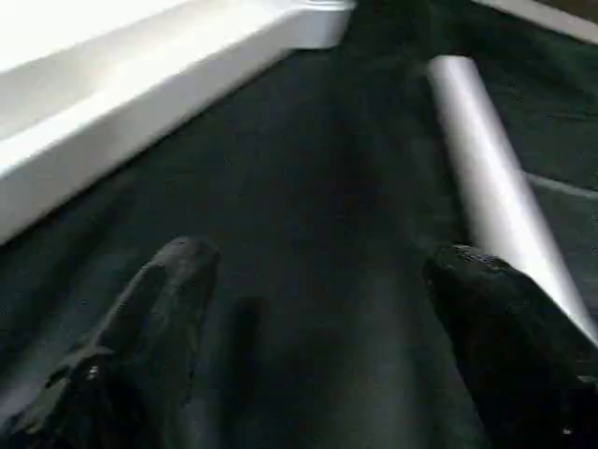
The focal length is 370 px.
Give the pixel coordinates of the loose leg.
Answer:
(486, 159)

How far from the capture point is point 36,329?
0.460 ft

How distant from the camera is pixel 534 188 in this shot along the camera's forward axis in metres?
0.27

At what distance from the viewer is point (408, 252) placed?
0.20 meters

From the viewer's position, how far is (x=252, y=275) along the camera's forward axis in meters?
0.17

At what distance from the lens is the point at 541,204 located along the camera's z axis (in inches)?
10.27
